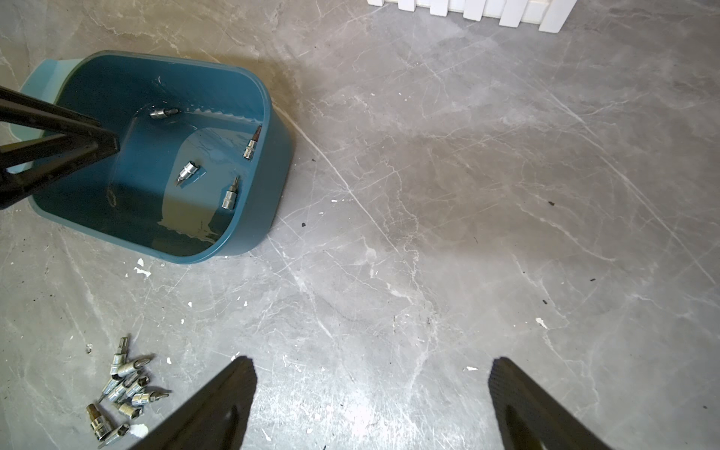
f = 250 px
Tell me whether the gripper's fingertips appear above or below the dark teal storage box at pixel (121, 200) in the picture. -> below
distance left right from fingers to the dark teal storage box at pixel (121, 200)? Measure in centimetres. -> left: 29.5 centimetres
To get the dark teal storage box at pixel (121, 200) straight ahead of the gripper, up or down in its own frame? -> down
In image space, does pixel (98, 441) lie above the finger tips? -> no
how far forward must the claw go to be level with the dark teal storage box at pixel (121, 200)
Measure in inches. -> ~8.6 inches
